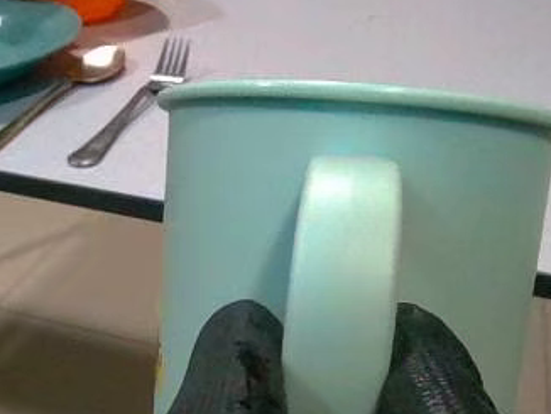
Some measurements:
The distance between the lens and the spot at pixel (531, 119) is 0.12 m.
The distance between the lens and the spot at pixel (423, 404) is 0.07 m.
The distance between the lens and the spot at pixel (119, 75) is 0.55 m.
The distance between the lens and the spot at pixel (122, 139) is 0.45 m.
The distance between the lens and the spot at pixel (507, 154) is 0.11 m.
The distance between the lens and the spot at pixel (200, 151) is 0.12 m.
